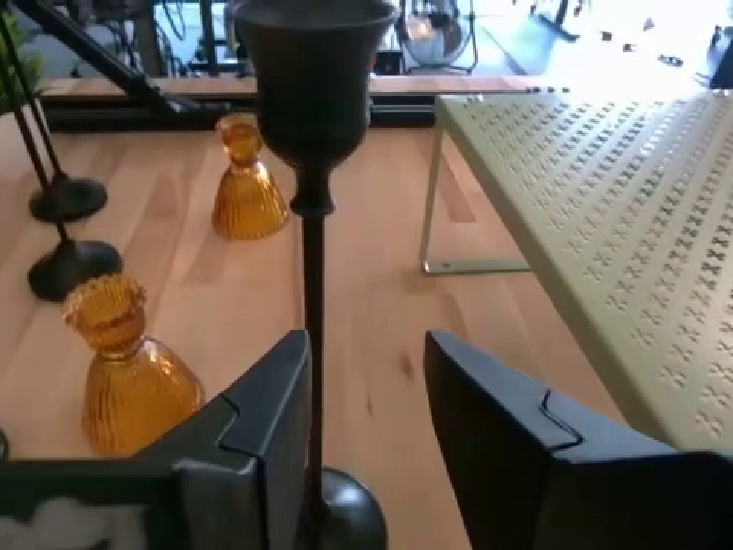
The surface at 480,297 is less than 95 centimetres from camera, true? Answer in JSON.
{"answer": true}
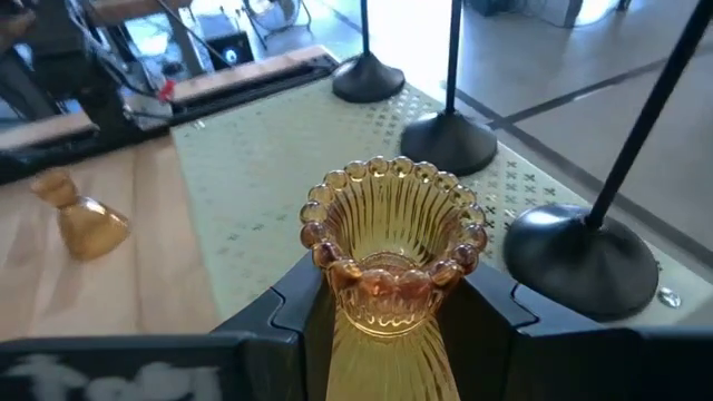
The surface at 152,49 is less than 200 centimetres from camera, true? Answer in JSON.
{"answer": false}
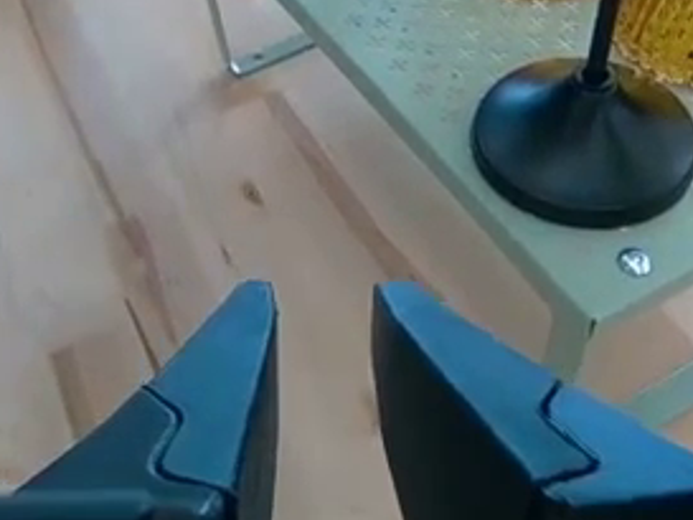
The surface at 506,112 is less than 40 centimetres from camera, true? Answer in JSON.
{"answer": true}
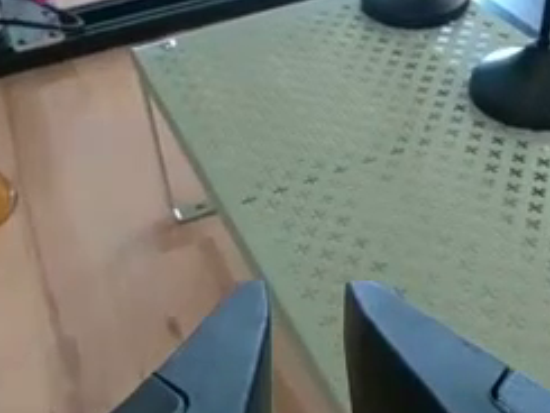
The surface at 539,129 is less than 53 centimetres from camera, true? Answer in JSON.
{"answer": true}
